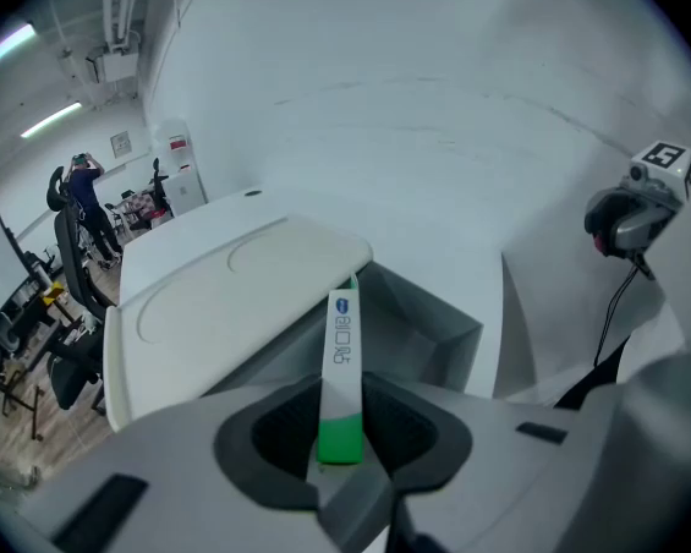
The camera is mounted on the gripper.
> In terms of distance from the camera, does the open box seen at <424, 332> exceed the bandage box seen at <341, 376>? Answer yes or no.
Yes.
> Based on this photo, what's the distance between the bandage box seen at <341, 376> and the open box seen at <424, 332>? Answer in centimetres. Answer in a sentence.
The distance separating the bandage box seen at <341, 376> and the open box seen at <424, 332> is roughly 12.2 cm.
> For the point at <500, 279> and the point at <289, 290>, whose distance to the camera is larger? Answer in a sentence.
Of the point at <500, 279> and the point at <289, 290>, the more distant from the viewpoint is the point at <500, 279>.
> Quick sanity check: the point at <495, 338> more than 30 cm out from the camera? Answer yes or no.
No.
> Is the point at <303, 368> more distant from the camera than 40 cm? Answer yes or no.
No.
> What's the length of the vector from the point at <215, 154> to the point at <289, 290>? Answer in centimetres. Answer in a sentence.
The real-world distance between the point at <215, 154> and the point at <289, 290> is approximately 129.3 cm.
